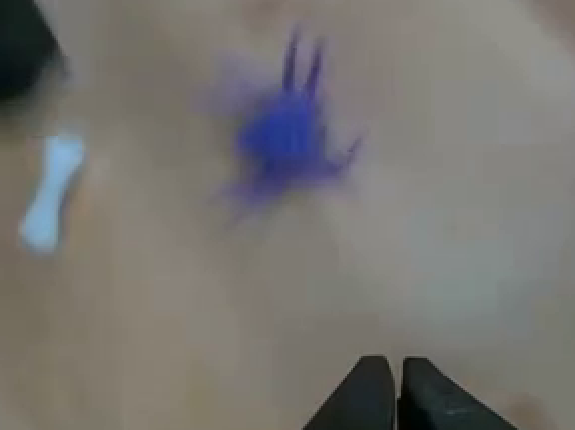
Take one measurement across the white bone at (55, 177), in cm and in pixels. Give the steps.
Real size: about 2.8 cm
Edge pixels: (34, 251), (68, 134)
Size in pixels = sqrt((68 - 34)^2 + (251 - 134)^2) = 122 px
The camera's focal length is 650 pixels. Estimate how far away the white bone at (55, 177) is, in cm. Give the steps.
Distance = focal length * real size / size in pixels = 650 * 2.8 / 122 = 14.9 cm
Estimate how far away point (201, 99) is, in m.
0.133
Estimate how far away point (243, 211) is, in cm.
12.9
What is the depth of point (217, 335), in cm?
13.2
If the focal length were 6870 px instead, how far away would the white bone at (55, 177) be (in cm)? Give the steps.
Distance = focal length * real size / size in pixels = 6870 * 2.8 / 122 = 157.7 cm
